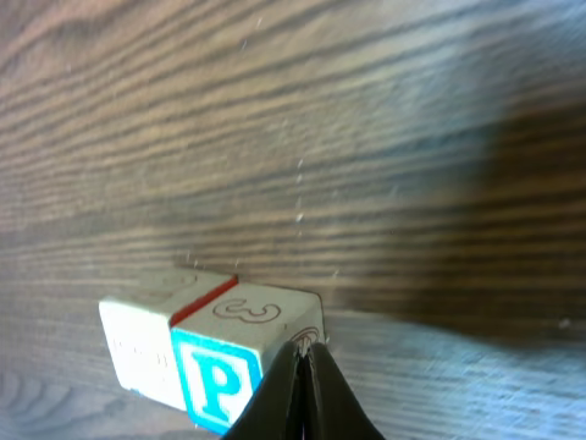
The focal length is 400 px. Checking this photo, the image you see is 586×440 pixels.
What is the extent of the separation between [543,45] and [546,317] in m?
0.055

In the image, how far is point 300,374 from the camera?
0.080m

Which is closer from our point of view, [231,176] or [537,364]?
[537,364]

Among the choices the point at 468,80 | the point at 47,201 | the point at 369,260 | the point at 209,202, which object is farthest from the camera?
the point at 47,201

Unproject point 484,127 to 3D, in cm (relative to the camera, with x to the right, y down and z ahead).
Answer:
(3.9, -1.9, 7.9)

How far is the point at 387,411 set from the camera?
0.366ft

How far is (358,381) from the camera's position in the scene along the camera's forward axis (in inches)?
4.50

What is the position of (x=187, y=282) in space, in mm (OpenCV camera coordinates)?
(-34, 20, 127)

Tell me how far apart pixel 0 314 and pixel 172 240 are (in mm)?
178

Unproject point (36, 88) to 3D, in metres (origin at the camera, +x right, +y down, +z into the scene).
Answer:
(-0.102, -0.052, 0.158)

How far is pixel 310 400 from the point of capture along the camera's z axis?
71 mm

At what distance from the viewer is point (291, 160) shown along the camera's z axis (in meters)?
0.106

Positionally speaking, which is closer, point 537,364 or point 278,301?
point 537,364

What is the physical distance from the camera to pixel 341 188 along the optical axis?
10.0 centimetres

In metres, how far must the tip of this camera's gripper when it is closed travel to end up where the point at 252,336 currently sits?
0.013

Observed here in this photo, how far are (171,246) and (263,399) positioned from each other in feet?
0.283

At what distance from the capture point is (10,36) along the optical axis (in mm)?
157

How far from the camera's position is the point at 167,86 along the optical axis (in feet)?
0.398

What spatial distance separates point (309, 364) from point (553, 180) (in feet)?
0.199

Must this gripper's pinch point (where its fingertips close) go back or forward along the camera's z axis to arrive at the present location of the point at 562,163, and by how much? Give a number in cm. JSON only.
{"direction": "back", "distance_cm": 2.1}

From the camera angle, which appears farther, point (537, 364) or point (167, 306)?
point (167, 306)

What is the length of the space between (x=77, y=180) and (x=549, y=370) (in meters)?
0.169

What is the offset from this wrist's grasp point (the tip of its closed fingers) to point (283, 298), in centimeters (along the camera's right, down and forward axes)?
(-0.5, -1.2, 1.8)

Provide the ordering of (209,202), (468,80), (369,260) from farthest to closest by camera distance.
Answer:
(209,202) > (369,260) > (468,80)

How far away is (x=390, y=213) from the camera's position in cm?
9.5

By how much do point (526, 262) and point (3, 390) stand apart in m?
0.338

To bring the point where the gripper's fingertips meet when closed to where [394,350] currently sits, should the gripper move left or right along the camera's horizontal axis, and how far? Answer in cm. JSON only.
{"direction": "right", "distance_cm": 2.5}
